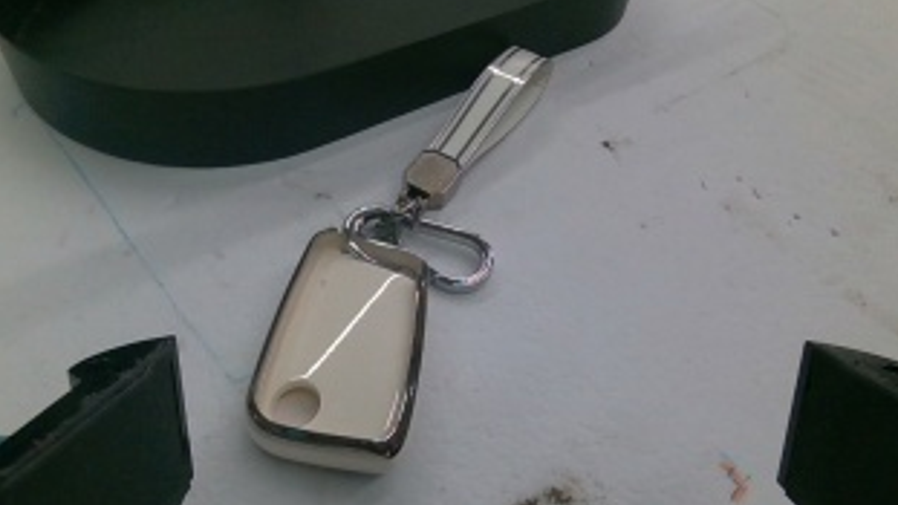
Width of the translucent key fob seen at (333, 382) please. Roughly 3.9 centimetres.
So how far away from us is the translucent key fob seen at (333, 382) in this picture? Looks like 15.3 centimetres.
